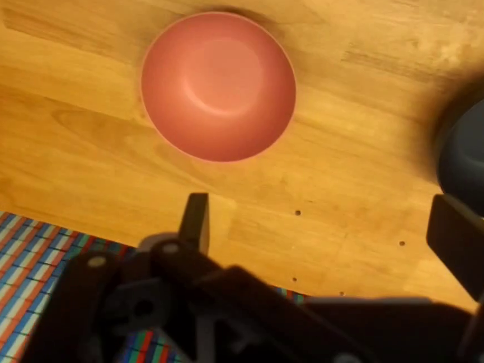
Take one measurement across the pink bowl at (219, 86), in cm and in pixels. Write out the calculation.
True size ≈ 17.6 cm
Edge pixels: (163, 32), (274, 143)
Size in the image = sqrt((274 - 163)^2 + (143 - 32)^2) = 157 px
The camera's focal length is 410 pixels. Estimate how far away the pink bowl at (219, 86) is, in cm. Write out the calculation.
Distance from the camera = focal length * true size / size in the image = 410 * 17.6 / 157 = 46.0 cm
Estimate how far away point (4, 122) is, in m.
0.564
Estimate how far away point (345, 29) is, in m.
0.454
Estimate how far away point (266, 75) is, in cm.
48.9
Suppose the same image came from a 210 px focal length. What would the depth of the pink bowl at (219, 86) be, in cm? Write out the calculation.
Distance from the camera = focal length * true size / size in the image = 210 * 17.6 / 157 = 23.5 cm
